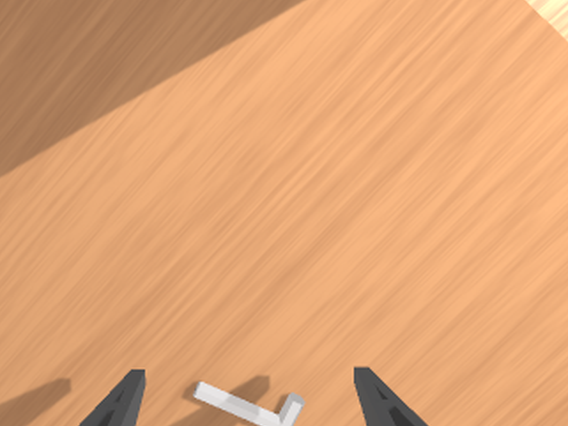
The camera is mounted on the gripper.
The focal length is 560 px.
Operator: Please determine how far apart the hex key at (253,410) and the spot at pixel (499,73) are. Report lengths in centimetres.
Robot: 15.2 cm
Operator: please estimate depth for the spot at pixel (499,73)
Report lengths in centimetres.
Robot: 19.6 cm
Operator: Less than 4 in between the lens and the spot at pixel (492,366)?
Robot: no
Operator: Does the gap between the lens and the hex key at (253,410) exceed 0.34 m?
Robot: no
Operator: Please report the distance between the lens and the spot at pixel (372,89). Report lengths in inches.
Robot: 7.7 in
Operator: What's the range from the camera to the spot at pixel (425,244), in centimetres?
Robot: 20.9 cm
